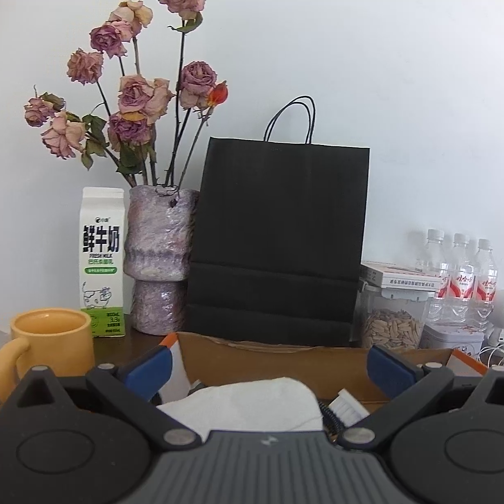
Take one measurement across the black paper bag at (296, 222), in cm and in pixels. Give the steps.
Physical size ≈ 24.9 cm
Edges: (196, 213), (363, 229)
Apparent size = √((363 − 196)² + (229 − 213)²) = 168 px
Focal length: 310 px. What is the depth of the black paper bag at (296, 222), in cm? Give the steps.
Distance = focal length × physical size / apparent size = 310 × 24.9 / 168 = 45.9 cm
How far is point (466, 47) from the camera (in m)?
0.480
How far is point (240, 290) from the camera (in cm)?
45.6
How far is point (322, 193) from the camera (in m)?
0.434
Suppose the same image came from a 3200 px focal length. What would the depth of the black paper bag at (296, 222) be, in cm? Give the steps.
Distance = focal length × physical size / apparent size = 3200 × 24.9 / 168 = 474.3 cm
